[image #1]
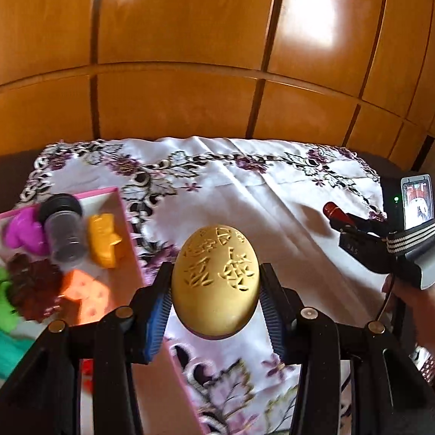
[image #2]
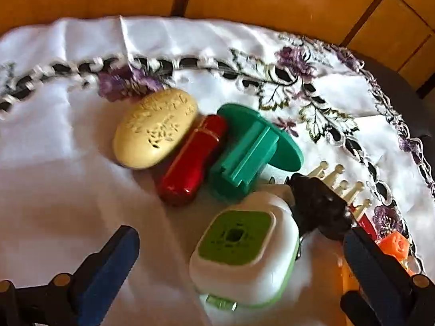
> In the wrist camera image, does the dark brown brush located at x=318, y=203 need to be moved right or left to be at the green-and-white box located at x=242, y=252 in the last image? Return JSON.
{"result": "left"}
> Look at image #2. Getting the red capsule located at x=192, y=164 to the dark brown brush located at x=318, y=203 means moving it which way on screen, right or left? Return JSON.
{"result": "right"}
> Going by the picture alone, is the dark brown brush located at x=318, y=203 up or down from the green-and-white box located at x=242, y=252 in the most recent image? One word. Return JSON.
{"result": "up"}
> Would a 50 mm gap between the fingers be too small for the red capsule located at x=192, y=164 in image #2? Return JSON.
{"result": false}
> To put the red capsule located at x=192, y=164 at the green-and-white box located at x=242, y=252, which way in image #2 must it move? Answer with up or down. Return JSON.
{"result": "down"}
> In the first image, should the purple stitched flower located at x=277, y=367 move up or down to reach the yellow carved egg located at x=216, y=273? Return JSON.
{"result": "up"}
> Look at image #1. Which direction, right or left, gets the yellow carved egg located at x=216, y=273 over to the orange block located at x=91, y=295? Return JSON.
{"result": "left"}
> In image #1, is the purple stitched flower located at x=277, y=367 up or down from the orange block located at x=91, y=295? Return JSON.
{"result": "down"}
